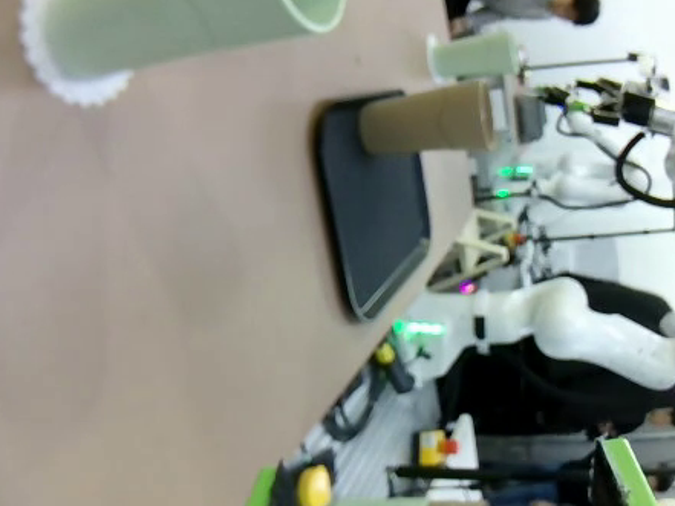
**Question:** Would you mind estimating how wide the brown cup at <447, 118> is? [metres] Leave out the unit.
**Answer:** 0.061

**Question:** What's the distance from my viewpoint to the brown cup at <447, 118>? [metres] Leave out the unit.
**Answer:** 0.557

